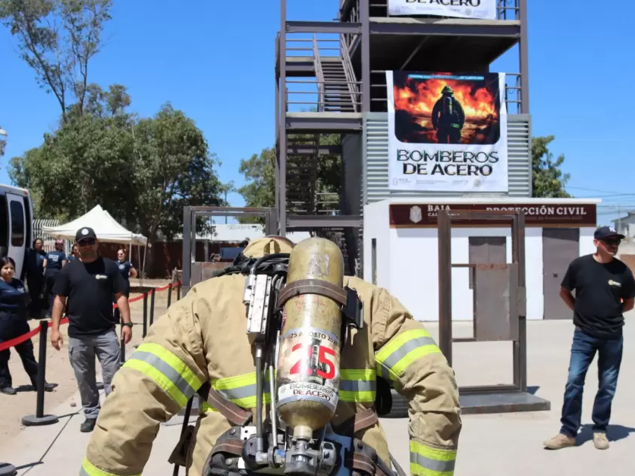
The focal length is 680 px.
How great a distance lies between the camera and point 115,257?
32440mm

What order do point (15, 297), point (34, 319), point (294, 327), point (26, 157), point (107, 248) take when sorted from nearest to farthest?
point (294, 327) → point (15, 297) → point (34, 319) → point (107, 248) → point (26, 157)

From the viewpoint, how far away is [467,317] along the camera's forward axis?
648 inches

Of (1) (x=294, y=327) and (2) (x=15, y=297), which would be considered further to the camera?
(2) (x=15, y=297)

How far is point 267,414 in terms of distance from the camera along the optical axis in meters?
2.07

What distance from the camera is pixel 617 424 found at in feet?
21.7

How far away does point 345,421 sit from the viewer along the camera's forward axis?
2158mm

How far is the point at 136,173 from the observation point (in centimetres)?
3199

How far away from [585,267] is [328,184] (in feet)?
101

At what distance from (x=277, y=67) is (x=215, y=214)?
1343 centimetres

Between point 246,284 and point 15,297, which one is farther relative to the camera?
point 15,297

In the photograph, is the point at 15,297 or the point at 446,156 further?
the point at 446,156

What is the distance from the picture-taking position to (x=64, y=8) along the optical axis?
38986mm

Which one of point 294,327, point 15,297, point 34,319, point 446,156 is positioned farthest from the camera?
point 446,156

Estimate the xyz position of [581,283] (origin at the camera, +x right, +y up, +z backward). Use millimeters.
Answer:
(2268, -388, -5862)

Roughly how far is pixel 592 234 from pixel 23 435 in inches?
573

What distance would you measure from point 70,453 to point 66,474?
1.94ft

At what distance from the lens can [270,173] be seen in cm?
4033

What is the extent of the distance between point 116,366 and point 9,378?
2683mm

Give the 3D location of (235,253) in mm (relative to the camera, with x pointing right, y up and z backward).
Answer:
(-1387, -263, -11448)

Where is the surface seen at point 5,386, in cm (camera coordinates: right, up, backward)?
(-371, -177, -800)

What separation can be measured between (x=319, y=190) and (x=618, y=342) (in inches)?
1171

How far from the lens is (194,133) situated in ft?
107
